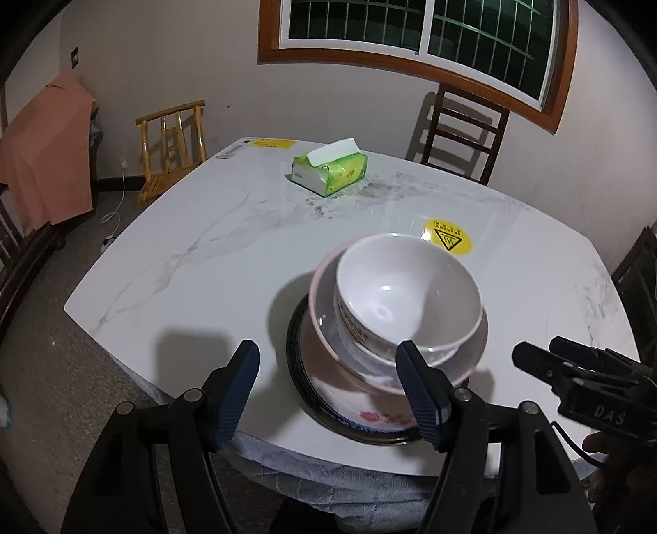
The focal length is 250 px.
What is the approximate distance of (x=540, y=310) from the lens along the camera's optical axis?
32.0cm

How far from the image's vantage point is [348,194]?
0.480 meters

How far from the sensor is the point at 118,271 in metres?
0.316

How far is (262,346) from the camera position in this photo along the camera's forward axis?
265 millimetres

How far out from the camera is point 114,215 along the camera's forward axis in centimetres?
135.9

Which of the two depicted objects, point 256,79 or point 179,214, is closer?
point 179,214

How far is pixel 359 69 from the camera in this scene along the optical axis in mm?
843

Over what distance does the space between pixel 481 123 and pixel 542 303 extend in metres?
0.924

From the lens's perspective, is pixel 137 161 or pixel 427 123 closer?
pixel 427 123

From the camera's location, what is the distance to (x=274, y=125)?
1.118 metres

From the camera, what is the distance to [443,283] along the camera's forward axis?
209 mm

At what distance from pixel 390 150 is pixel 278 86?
65.1 cm

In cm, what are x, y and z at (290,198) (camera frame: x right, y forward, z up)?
(-6.9, 45.7, 15.3)

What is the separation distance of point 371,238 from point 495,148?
1.119 meters

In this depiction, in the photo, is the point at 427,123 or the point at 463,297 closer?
the point at 463,297

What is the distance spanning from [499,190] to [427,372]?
56.93 inches

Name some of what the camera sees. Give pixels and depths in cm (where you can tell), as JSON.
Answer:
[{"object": "white bowl", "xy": [407, 296], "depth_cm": 22.8}, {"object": "dark-rimmed plate", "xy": [296, 349], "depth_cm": 22.7}, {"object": "round yellow warning sticker", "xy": [448, 238], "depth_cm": 41.5}, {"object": "pink-rimmed bowl", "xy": [325, 325], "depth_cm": 17.8}, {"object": "white marble table", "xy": [230, 247], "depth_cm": 36.3}, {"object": "pink-draped rack", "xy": [45, 152]}]

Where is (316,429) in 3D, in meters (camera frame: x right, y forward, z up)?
(-0.010, 0.212, -0.144)
